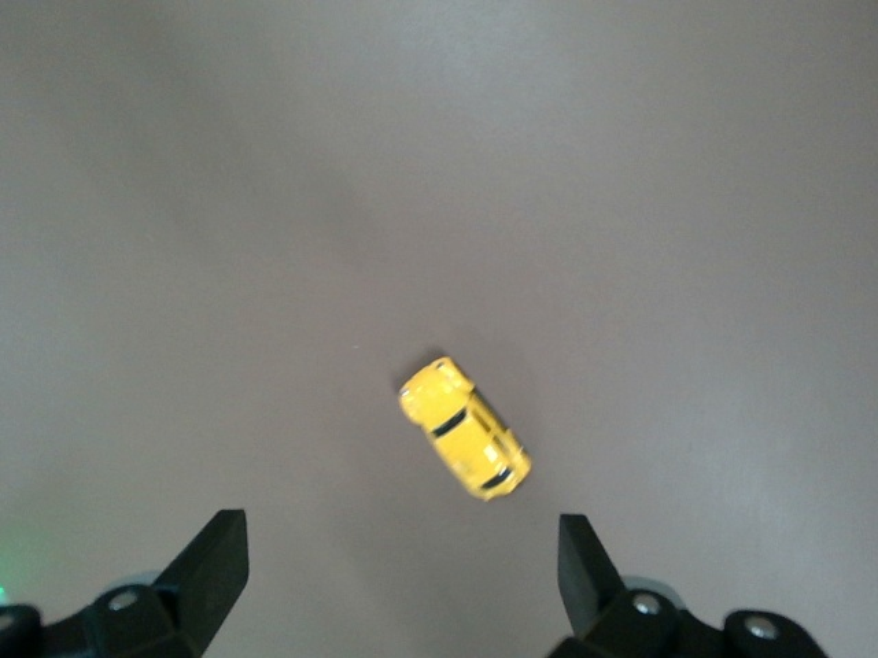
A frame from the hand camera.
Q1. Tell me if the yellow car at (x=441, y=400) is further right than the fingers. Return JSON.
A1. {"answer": true}

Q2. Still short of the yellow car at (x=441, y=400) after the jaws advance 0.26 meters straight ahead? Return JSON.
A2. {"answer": false}

